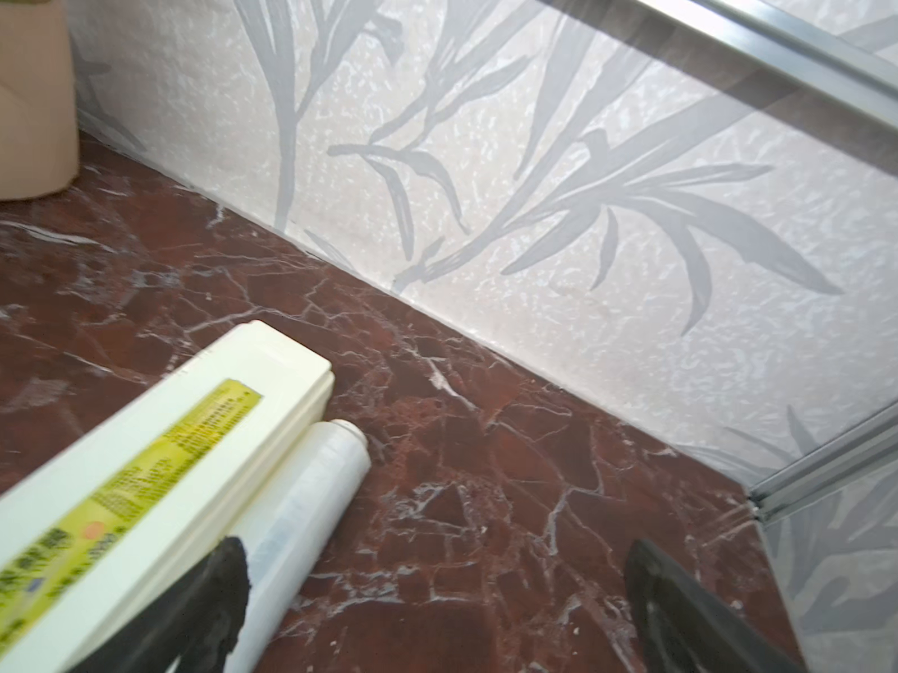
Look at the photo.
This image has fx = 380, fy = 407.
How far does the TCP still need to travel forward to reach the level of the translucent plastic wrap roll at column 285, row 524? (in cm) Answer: 11.5 centimetres
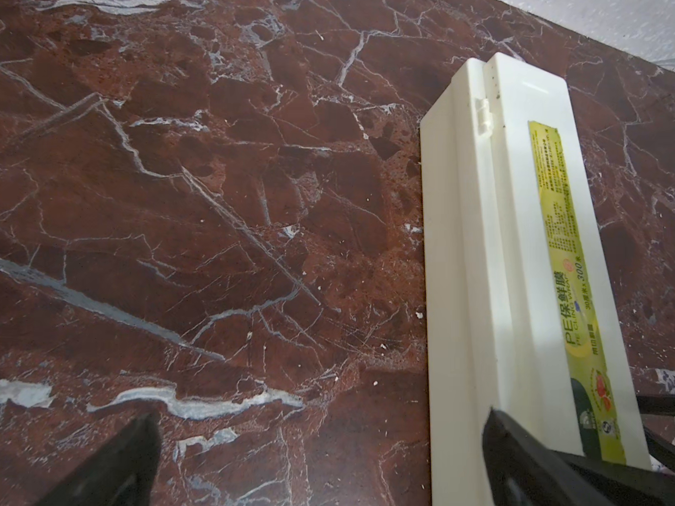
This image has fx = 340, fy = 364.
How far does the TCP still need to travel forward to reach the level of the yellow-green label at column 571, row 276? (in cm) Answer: 12.2 centimetres
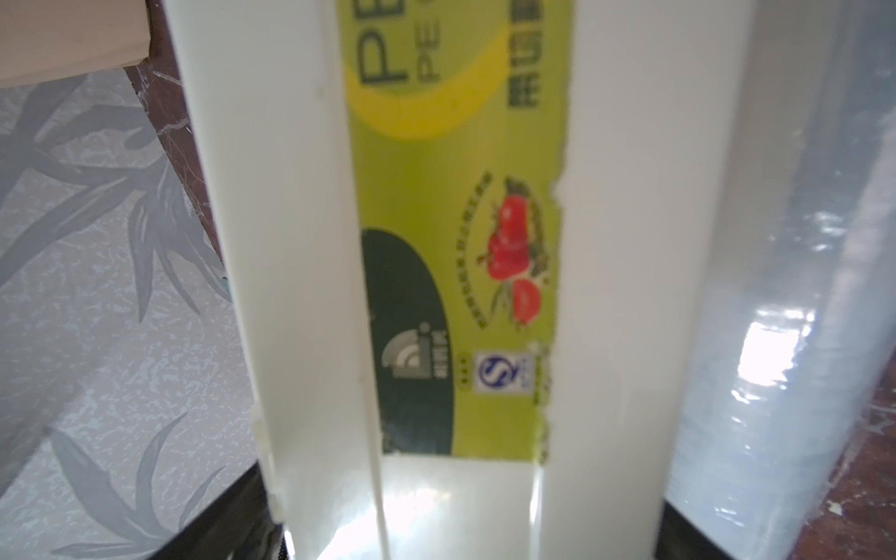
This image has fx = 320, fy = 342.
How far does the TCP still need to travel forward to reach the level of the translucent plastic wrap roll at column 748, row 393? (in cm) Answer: 2.3 centimetres
